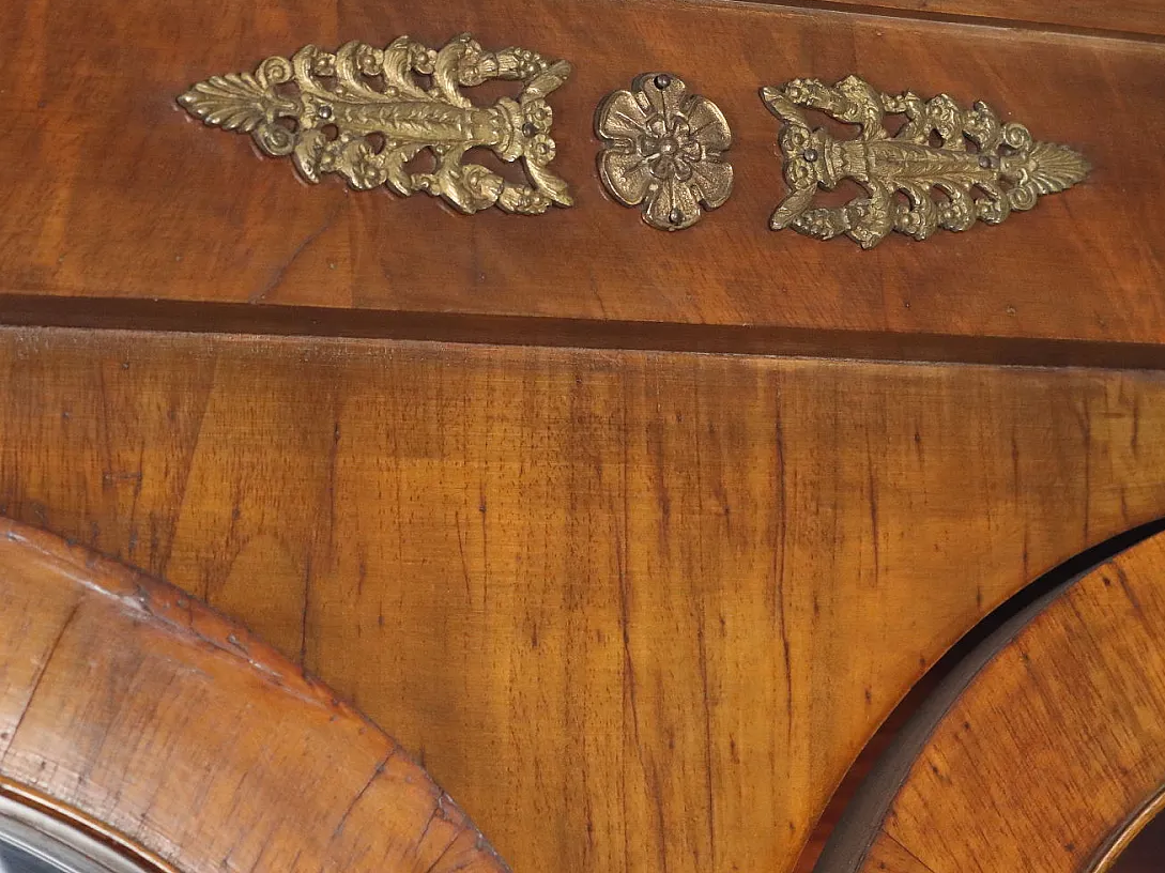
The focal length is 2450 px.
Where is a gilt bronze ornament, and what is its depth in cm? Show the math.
Location: (400, 119)
Endpoints: (181, 94), (551, 138)
Apparent span = √((551 − 181)² + (138 − 94)²) = 373 px
Real span ≈ 9.8 cm
Distance from the camera = focal length × real span ÷ apparent span = 2450 × 9.8 ÷ 373 = 64.4 cm
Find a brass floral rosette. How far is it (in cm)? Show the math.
Location: (664, 150)
Endpoints: (633, 80), (698, 220)
Apparent span = √((698 − 633)² + (220 − 80)²) = 154 px
Real span ≈ 4.2 cm
Distance from the camera = focal length × real span ÷ apparent span = 2450 × 4.2 ÷ 154 = 66.8 cm
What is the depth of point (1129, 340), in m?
0.70
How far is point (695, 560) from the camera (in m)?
0.66
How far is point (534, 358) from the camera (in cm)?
65.7
